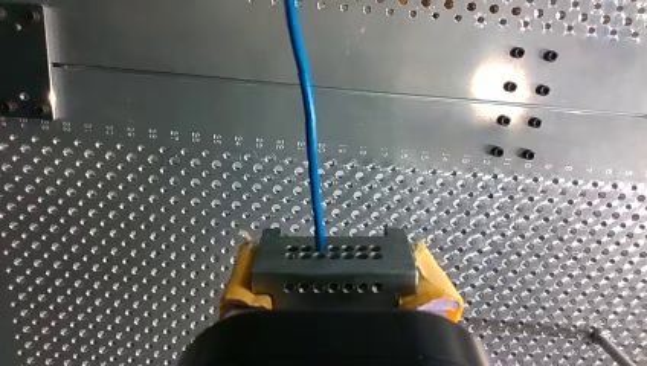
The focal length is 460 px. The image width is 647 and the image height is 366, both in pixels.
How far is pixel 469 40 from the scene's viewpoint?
16.16 inches

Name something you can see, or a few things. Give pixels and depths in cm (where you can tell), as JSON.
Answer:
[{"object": "grey perforated block", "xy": [366, 288]}, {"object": "smooth metal strip", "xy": [231, 92], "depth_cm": 42.3}]

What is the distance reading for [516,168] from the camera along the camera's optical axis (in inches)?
17.60

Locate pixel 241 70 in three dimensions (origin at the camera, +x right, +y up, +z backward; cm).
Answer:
(-7.6, 11.4, -41.8)

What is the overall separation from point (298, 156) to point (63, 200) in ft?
0.777

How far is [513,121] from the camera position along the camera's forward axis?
1.420 ft

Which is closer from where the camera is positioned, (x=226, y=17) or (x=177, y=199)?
(x=226, y=17)

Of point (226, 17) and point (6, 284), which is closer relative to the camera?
point (226, 17)

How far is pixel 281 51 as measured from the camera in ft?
1.352

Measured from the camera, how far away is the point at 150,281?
481mm

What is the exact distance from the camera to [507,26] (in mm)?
407

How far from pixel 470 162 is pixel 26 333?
50.2 cm

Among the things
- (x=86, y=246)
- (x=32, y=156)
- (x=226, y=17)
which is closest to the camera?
(x=226, y=17)

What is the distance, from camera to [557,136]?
1.435ft

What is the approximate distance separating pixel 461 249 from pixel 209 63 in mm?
306

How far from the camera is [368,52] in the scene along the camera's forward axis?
413mm

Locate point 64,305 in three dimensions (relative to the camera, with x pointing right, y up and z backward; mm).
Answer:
(-276, -116, -489)

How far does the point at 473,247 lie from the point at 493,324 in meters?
0.095
